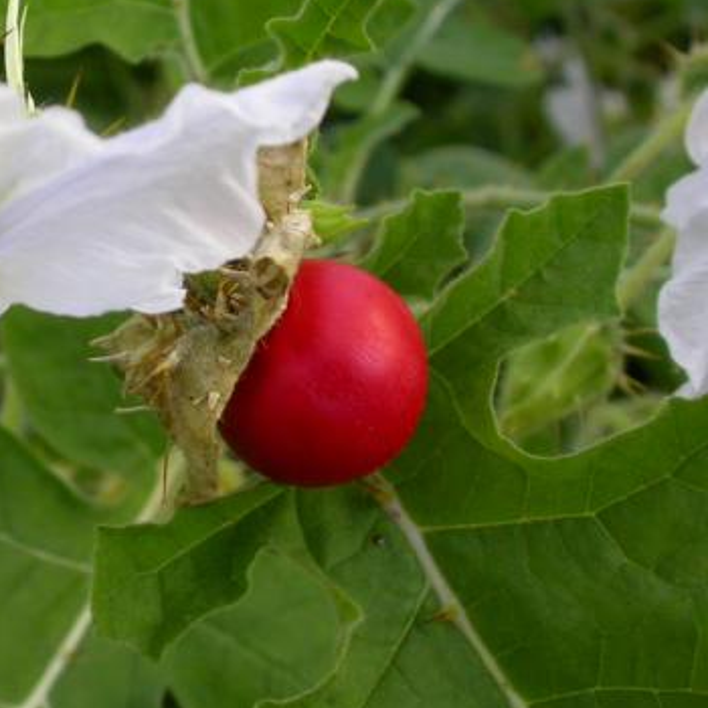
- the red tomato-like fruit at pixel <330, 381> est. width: 0.014 m
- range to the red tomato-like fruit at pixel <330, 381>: 0.156 m
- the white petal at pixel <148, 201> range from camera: 0.140 m
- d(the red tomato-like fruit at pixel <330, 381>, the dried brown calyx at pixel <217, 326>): 0.010 m
